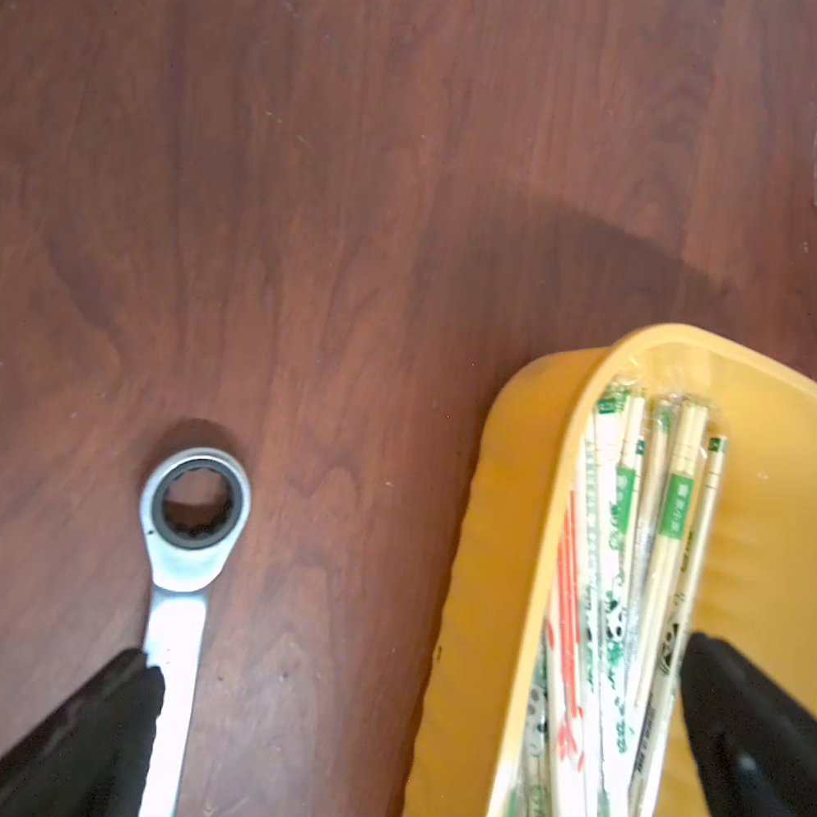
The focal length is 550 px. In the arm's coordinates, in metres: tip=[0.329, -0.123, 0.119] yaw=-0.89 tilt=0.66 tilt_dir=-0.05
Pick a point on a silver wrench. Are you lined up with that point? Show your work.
Silver wrench: pixel (185, 553)
Going straight down, the gripper lands at: (288, 498)
Offset right in the image ≈ -0.033 m
Offset up in the image ≈ -0.009 m
Image right, in the arm's axes = (cos(yaw), sin(yaw)) = (cos(-0.89), sin(-0.89)) = (0.629, -0.777)
Image up, in the arm's axes = (-sin(yaw), cos(yaw)) = (0.777, 0.629)
Move = offset right * image right + offset up * image up = -0.033 * (0.629, -0.777) + (-0.009) * (0.777, 0.629) = (-0.028, 0.020) m
Goal = tip + move = (0.329, -0.123) + (-0.028, 0.020) = (0.301, -0.103) m
Length of the move = sqrt((-0.028)^2 + 0.020^2) = 0.034 m
Lined up (within 0.02 m)? 0.034 >= 0.02, so no
